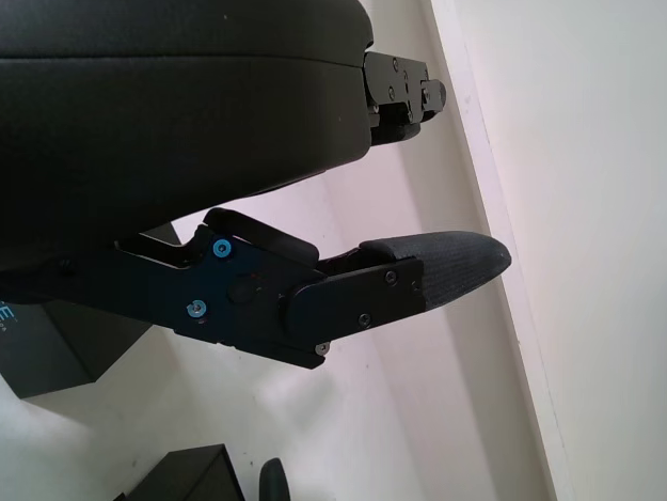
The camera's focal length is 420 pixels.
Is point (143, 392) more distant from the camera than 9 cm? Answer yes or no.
yes

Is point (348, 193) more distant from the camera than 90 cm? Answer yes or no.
no

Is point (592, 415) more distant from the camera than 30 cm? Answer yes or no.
yes

